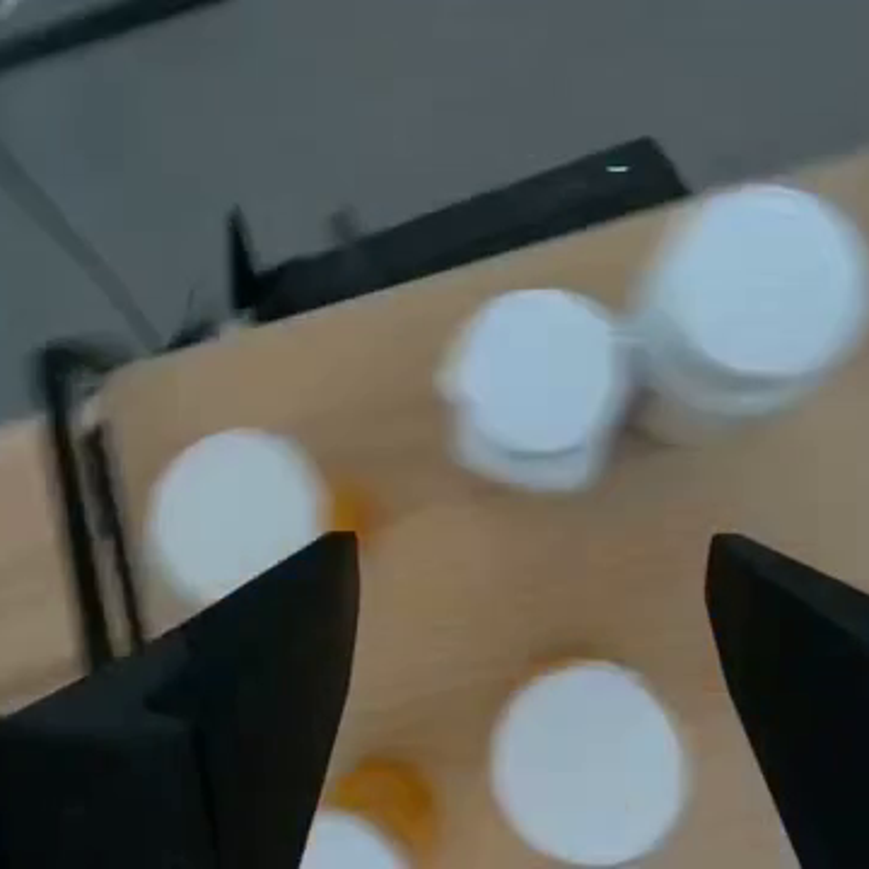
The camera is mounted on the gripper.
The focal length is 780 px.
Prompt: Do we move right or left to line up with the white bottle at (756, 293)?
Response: Right

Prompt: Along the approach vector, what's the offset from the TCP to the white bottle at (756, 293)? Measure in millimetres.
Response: 70 mm

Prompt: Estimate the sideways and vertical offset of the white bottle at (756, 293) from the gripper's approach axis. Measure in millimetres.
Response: Right 49 mm, then up 28 mm

